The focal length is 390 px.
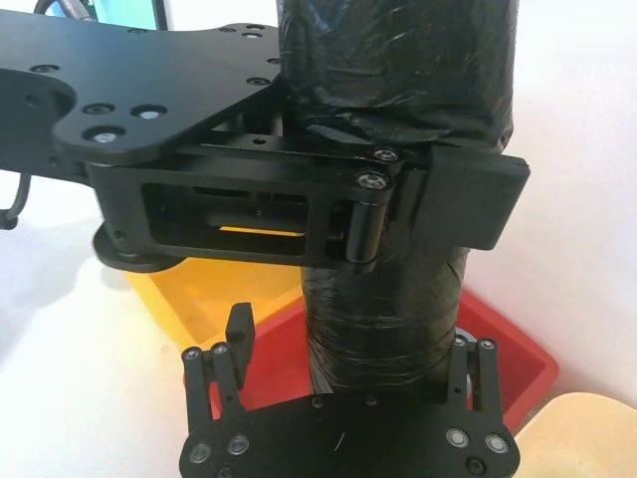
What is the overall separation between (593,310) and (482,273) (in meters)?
0.090

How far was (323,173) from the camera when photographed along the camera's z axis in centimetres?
6.7

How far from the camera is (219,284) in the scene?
43.9cm

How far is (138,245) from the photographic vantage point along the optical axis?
79 mm

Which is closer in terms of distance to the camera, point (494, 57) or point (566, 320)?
point (494, 57)

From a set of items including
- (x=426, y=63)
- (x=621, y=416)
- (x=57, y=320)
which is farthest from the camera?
(x=57, y=320)

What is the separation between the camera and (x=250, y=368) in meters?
0.328

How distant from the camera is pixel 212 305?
0.417 m

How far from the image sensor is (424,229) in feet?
0.263

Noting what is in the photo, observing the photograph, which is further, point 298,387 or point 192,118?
point 298,387

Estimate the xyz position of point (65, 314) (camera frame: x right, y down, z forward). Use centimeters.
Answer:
(-26.0, 7.7, 39.4)

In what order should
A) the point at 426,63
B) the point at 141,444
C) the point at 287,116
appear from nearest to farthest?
1. the point at 426,63
2. the point at 287,116
3. the point at 141,444

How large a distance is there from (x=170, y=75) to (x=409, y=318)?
0.276 ft

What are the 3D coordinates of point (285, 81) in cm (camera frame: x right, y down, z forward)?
(-0.9, -3.8, 9.5)

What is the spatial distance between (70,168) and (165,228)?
27 mm

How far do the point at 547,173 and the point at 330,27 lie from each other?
0.264m

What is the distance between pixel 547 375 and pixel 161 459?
30.7 centimetres

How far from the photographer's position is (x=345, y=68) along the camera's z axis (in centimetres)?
7.2

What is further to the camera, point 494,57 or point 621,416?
point 621,416

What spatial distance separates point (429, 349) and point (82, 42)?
128 mm

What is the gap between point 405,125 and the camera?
0.075 m

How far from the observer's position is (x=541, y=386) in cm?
29.0

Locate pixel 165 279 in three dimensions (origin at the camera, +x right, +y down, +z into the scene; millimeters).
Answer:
(-173, 45, 437)
